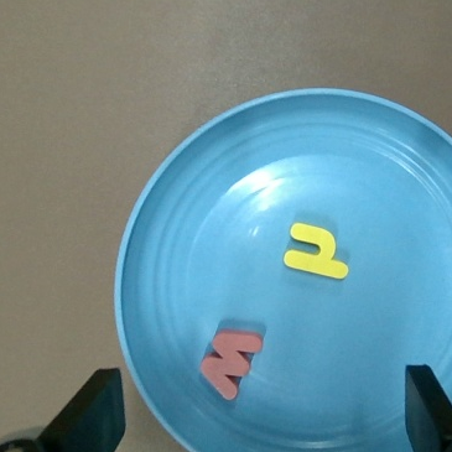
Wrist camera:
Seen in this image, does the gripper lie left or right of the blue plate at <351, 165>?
left
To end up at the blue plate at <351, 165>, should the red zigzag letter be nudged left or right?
right
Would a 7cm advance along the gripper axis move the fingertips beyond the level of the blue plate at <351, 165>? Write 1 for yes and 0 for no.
0
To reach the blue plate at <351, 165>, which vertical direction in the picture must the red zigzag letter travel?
up
